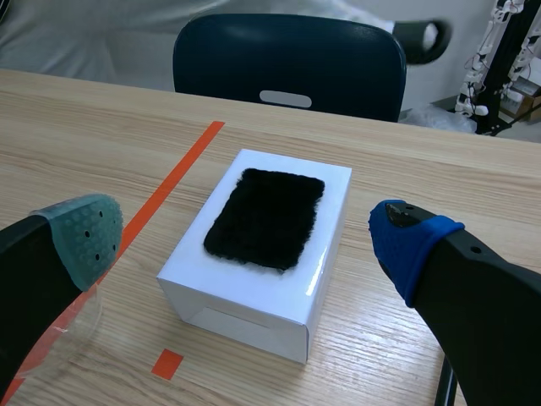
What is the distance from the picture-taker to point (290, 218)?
25.5 cm

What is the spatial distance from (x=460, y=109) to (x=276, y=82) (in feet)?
4.372

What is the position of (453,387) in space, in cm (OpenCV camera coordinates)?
(13.0, 13.7, 23.9)

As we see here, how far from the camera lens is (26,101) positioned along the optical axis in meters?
0.577

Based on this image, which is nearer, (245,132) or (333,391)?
(333,391)

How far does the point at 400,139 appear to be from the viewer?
0.449 metres

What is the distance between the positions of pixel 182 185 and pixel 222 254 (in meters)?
0.196

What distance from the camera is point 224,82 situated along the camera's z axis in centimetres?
62.8

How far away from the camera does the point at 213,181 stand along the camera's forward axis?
411mm

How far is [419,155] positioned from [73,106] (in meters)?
0.557

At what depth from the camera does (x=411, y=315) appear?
11.18 inches

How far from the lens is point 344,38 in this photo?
545 mm

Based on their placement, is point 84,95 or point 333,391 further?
point 84,95

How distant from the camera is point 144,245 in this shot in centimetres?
35.0

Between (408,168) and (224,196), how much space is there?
24.6 centimetres

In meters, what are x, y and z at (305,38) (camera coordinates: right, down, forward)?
(0.051, -0.279, 0.563)

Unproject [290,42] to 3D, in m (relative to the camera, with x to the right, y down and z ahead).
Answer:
(0.025, -0.275, 0.571)

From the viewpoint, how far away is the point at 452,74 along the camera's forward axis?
5.097ft

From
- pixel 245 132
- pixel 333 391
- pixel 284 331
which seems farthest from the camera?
pixel 245 132

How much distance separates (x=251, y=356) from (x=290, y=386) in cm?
3.8

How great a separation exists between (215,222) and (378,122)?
12.69 inches

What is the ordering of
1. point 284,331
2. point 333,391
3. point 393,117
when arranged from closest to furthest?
point 284,331 < point 333,391 < point 393,117

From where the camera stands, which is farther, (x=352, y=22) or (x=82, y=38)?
(x=82, y=38)
